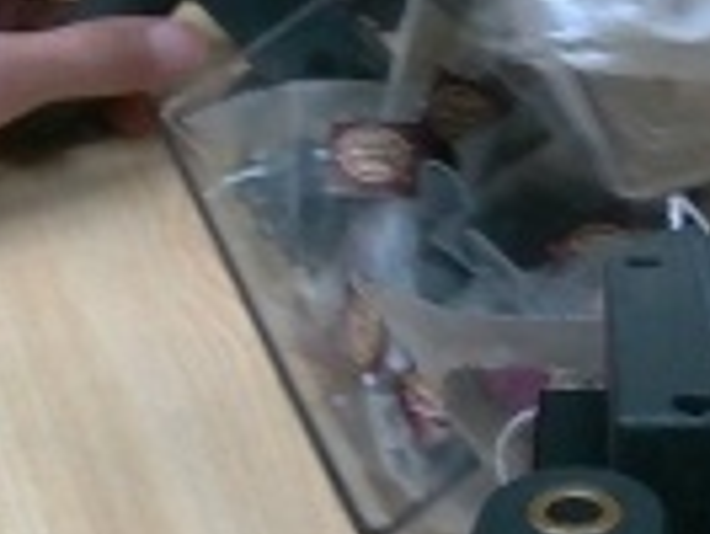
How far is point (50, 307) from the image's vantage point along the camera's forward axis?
1.117 ft

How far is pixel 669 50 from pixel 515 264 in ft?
0.29

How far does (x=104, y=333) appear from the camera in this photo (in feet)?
1.09

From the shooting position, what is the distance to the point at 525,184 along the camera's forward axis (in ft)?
0.77

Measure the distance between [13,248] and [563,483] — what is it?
0.30 m

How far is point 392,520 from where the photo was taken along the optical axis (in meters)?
0.18

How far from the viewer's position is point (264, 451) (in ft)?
0.98

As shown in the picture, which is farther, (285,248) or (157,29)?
(157,29)

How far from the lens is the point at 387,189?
0.26 meters

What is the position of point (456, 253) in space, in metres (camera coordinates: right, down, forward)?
(0.022, -0.003, 0.243)

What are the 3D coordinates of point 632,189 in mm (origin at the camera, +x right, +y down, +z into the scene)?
(39, -11, 160)

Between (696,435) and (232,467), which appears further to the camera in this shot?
(232,467)

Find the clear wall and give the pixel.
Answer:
(317, 248)

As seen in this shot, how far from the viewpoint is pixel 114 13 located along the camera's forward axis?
0.37 metres

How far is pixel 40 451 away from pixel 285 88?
107mm

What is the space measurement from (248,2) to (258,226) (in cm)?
9.3

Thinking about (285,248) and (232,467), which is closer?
(285,248)

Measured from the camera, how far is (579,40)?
14.9 cm
